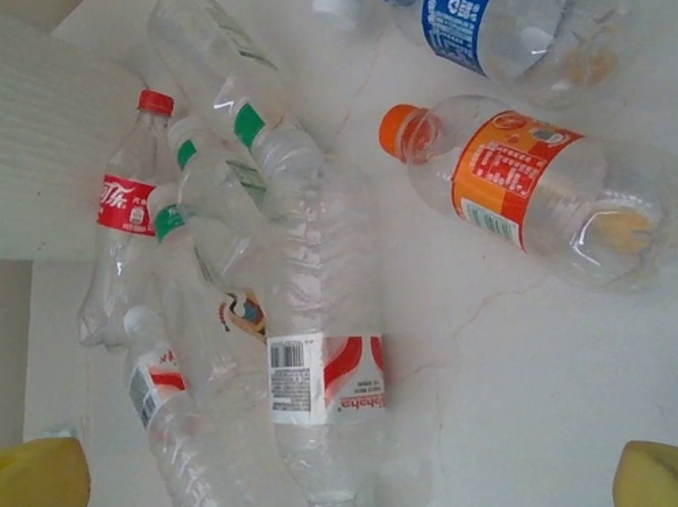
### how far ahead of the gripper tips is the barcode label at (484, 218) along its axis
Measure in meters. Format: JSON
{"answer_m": 0.159}

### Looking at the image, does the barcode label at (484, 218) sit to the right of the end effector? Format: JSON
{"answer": true}

